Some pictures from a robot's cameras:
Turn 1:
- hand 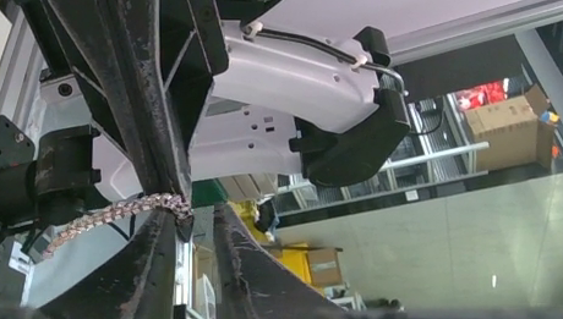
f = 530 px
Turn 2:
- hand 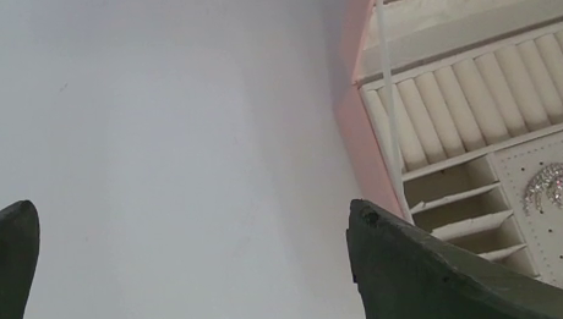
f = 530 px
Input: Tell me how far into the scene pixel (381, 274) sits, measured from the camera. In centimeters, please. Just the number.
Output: 12.8
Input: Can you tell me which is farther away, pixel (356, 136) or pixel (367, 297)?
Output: pixel (356, 136)
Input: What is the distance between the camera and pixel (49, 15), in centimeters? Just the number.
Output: 42.7
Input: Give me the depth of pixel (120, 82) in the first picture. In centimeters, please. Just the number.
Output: 15.0
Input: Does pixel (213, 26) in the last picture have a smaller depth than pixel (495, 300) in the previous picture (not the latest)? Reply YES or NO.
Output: YES
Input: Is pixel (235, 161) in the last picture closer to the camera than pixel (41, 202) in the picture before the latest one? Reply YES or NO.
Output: YES
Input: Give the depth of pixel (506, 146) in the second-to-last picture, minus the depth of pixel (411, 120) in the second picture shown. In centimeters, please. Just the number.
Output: 383.3
